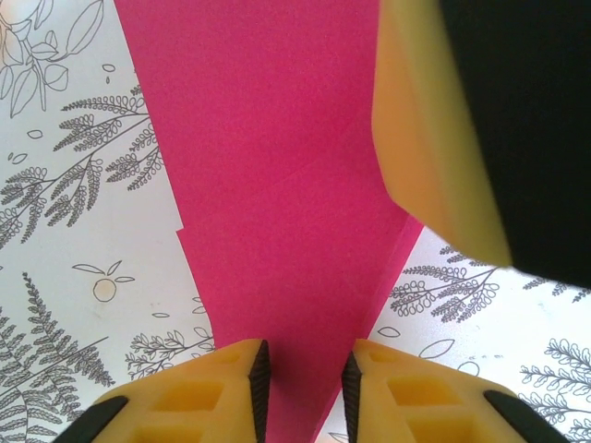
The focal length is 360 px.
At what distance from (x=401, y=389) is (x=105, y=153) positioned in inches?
4.41

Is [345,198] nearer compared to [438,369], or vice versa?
[438,369]

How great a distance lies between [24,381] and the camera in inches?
4.99

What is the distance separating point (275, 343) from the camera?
11.2cm

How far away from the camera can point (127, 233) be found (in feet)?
0.391

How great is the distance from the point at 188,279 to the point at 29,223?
61 millimetres

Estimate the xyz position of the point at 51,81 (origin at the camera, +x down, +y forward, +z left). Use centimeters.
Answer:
(-4.7, 12.0, 8.3)

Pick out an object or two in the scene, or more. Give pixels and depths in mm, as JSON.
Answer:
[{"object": "table", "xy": [74, 277], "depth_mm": 122}]

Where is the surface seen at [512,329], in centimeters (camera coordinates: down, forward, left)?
(3.2, 10.6, -6.3)

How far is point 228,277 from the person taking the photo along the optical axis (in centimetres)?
11.4

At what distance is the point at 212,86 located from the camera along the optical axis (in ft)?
0.367

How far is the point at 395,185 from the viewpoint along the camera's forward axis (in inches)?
2.43

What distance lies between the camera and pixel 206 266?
0.116 meters

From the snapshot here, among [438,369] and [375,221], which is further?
[375,221]

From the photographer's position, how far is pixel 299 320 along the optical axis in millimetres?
110

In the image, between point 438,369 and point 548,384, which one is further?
point 548,384

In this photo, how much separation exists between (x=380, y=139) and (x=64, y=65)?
0.114 m

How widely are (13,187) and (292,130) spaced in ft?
0.326
